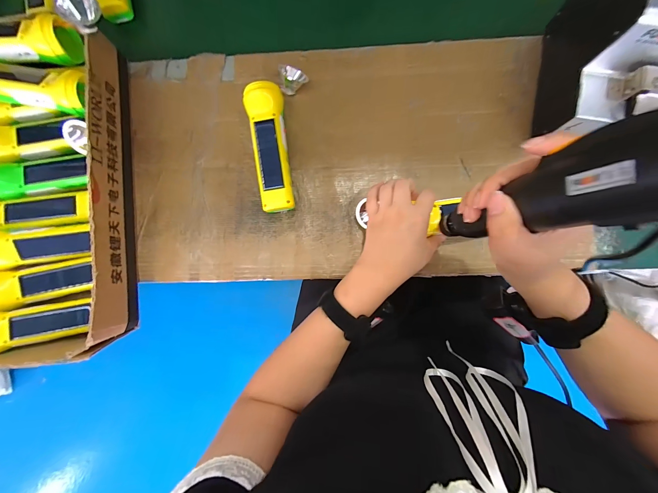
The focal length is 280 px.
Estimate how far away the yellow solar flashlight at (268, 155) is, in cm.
37.8
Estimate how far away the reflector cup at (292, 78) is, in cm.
39.6
